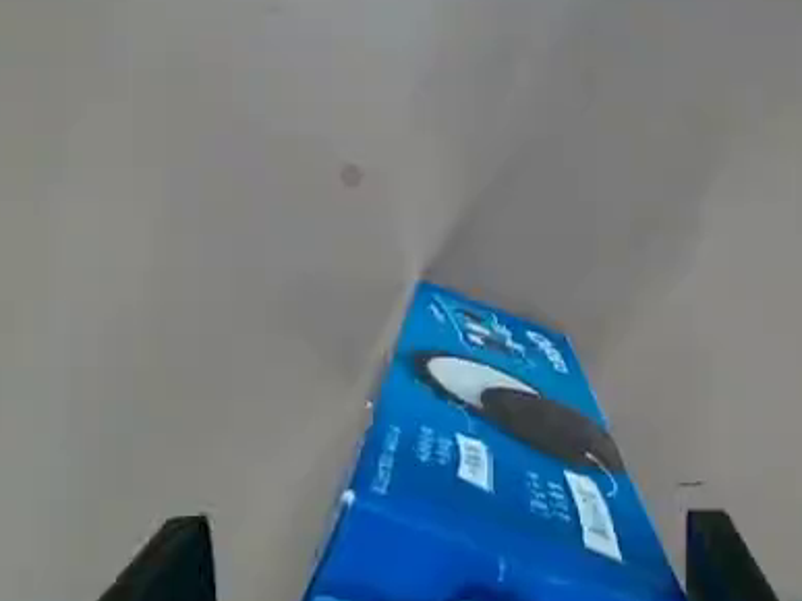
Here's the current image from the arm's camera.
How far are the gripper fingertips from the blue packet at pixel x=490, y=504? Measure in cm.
Approximately 2.0 cm
